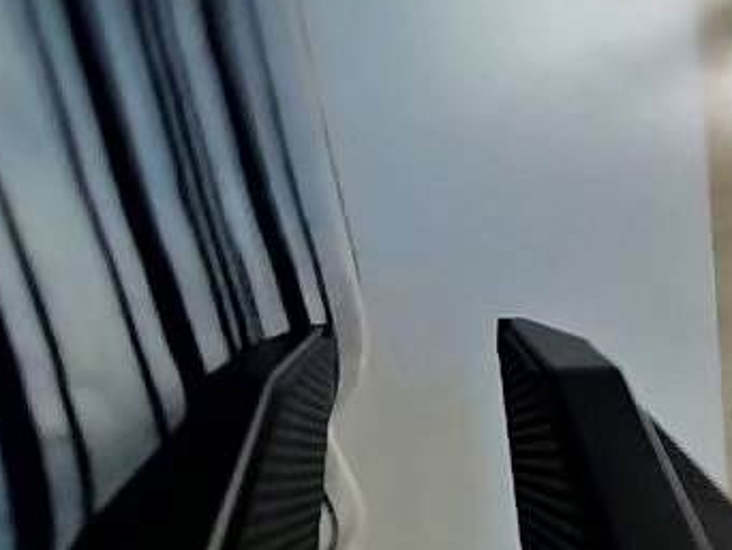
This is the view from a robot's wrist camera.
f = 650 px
Query: is the surface at x=197, y=264 further away than 20 cm from cam
Yes or no?
Result: no
Query: Which one's nearer, the surface at x=703, y=499 or the surface at x=99, y=157?
Result: the surface at x=703, y=499
Query: The surface at x=195, y=140: how much farther than the surface at x=608, y=435?
Result: about 2.9 cm
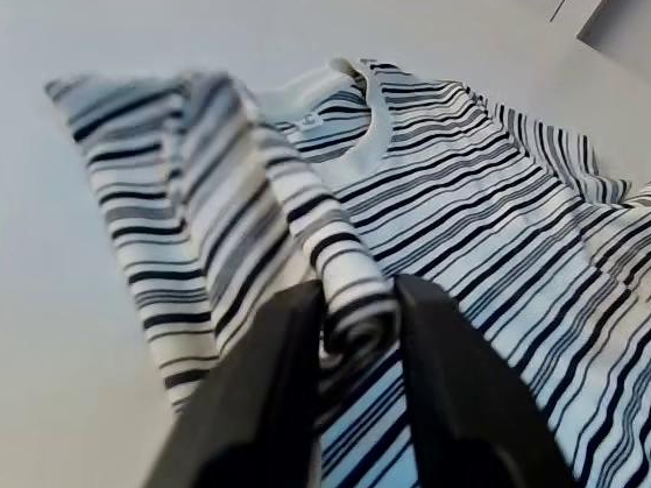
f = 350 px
Query: is the surface at x=419, y=160 further away than 40 cm from cam
Yes or no?
Result: no
Query: Which one's nearer, the surface at x=610, y=330 or the surface at x=165, y=189?
Result: the surface at x=165, y=189
Query: The surface at x=422, y=136: how much farther than the surface at x=34, y=383?
Result: about 14.3 cm
